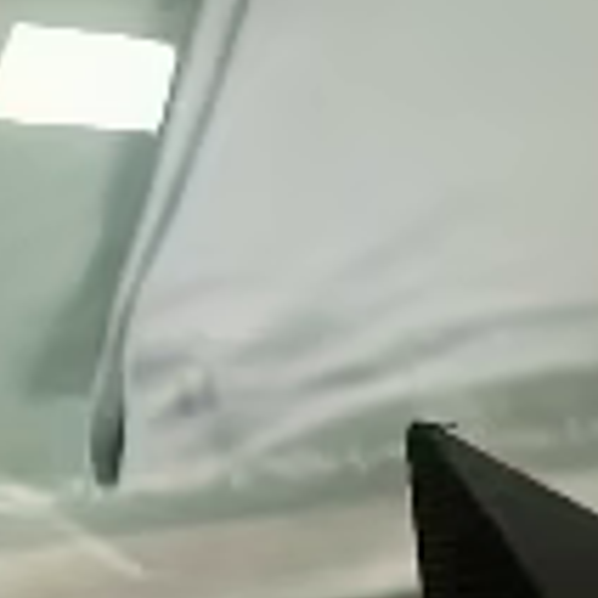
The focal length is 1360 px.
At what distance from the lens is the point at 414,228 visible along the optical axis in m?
0.267

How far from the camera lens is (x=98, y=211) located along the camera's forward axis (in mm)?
223

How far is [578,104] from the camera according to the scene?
26.0 centimetres

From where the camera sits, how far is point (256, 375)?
281mm

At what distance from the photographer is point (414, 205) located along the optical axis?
261 millimetres

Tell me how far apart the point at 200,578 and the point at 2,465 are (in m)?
0.083

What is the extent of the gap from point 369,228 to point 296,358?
37mm

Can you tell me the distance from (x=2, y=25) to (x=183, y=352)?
9.3 cm

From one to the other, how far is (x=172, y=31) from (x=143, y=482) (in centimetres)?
11.8

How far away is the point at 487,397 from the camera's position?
0.329m

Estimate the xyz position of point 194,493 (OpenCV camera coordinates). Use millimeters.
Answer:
(-23, 43, 299)

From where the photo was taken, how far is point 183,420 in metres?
0.281

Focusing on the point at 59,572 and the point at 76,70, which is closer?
the point at 76,70

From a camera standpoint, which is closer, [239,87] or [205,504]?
[239,87]

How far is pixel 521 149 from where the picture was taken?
0.263 metres

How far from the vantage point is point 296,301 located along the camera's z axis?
0.268m

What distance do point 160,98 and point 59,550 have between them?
12.5 centimetres

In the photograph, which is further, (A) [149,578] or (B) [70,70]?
(A) [149,578]

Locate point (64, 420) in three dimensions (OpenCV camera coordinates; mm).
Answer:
(-45, 24, 261)

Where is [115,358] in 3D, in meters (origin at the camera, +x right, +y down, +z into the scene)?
(-0.035, 0.011, 0.256)
